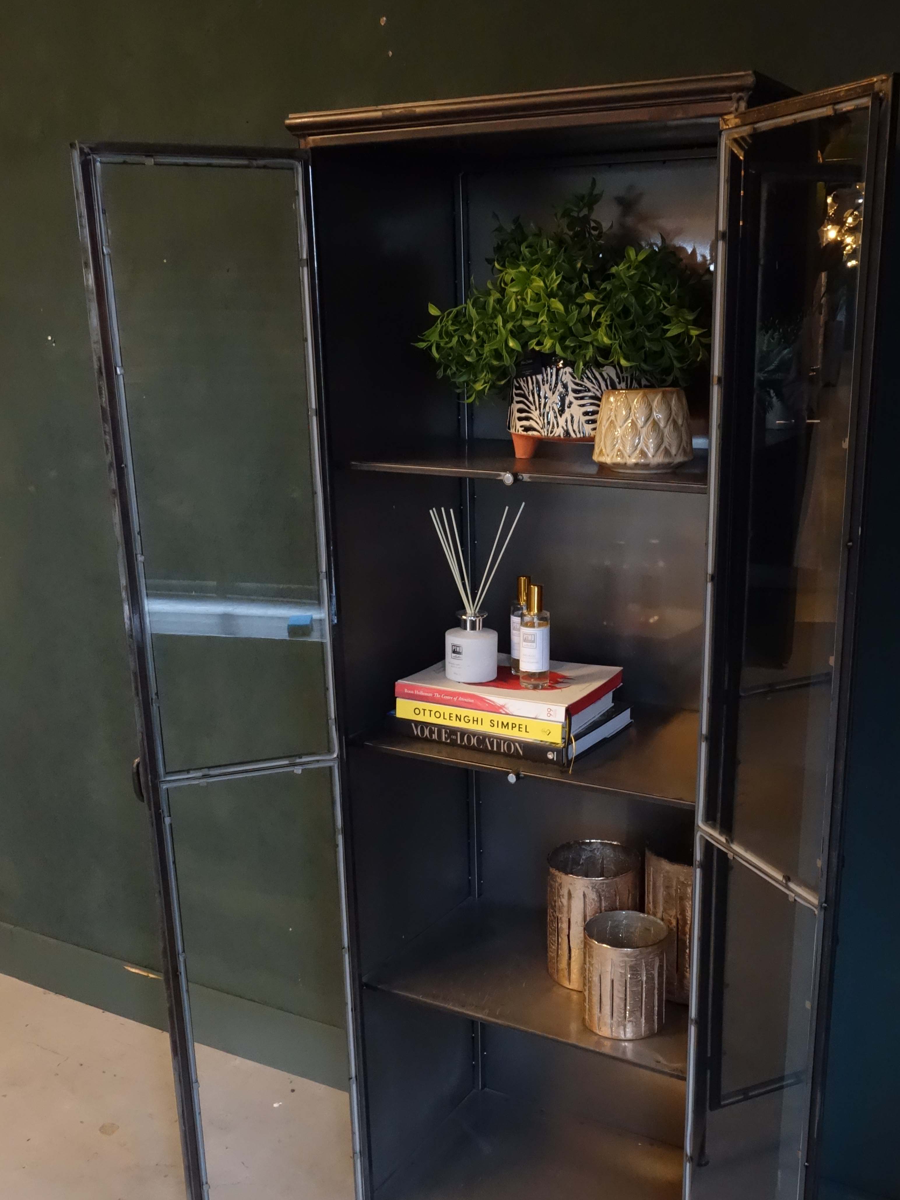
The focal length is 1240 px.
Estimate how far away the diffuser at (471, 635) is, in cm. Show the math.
Edges: (450, 509), (458, 682)
Physical span ≈ 25.1 cm
Apparent span = sqrt((458 - 450)^2 + (682 - 509)^2) = 173 px
Distance from the camera = focal length * physical span / apparent span = 1240 * 25.1 / 173 = 179.9 cm
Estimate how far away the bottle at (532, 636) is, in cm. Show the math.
Edges: (536, 584), (533, 689)
Physical span ≈ 15.0 cm
Apparent span = sqrt((536 - 533)^2 + (689 - 584)^2) = 105 px
Distance from the camera = focal length * physical span / apparent span = 1240 * 15.0 / 105 = 177.1 cm
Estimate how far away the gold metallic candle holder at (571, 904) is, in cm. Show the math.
Edges: (579, 840), (579, 991)
Physical span ≈ 24.0 cm
Apparent span = 991 - 840 = 151 px
Distance from the camera = focal length * physical span / apparent span = 1240 * 24.0 / 151 = 197.1 cm
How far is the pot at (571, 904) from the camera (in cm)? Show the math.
Edges: (581, 839), (581, 991)
Physical span ≈ 23.9 cm
Apparent span = 991 - 839 = 152 px
Distance from the camera = focal length * physical span / apparent span = 1240 * 23.9 / 152 = 195.0 cm
